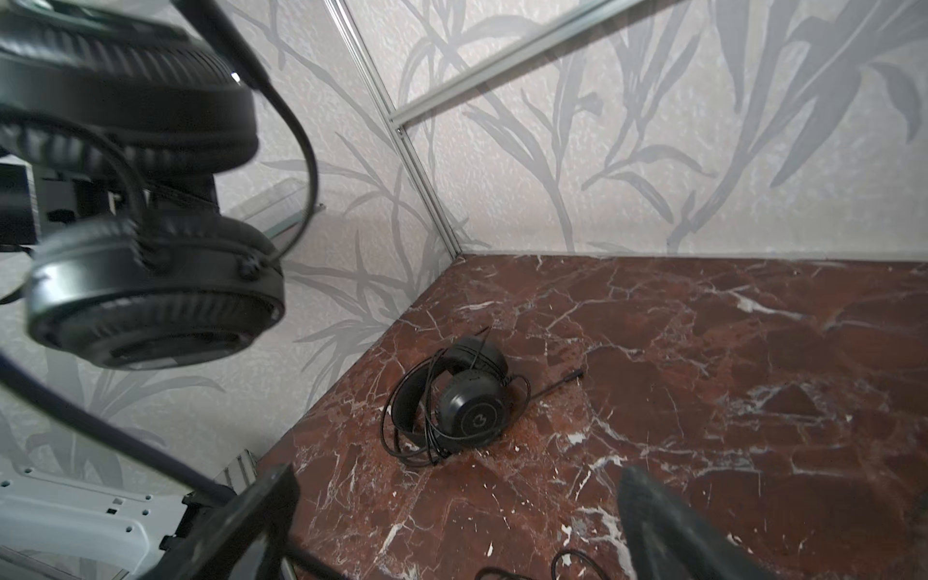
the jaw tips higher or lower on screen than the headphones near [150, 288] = lower
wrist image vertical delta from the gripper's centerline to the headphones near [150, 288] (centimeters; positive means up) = 2.8
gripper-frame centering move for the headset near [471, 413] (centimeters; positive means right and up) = [3.0, -24.4]
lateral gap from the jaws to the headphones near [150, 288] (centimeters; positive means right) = -12.3
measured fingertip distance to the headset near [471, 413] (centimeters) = 35.7
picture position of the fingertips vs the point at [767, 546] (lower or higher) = higher
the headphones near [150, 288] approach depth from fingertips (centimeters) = 6.1
